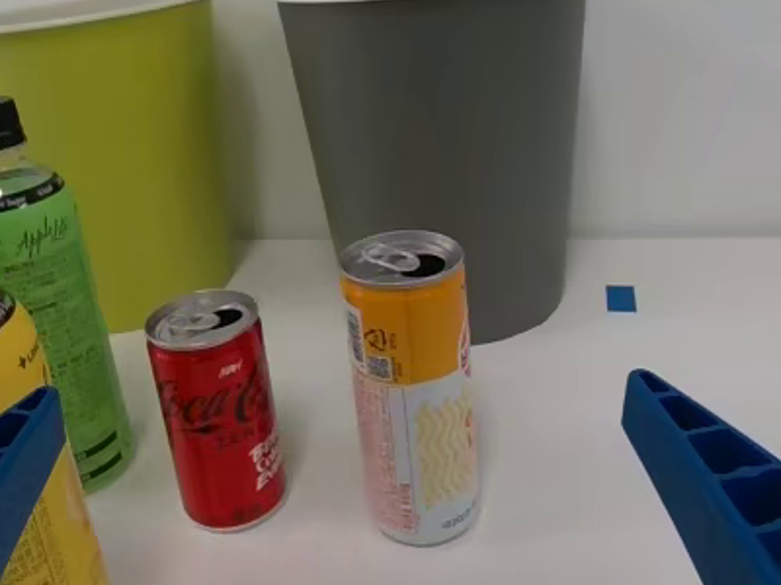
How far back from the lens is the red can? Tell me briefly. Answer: Somewhere near 0.325 m.
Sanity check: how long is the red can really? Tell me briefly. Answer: Around 0.113 m, longest side.
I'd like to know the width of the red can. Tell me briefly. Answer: Around 0.048 m, I'd say.
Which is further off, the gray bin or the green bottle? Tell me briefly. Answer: I think the gray bin.
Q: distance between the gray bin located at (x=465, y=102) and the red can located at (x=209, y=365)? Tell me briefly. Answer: My estimate is 0.206 m.
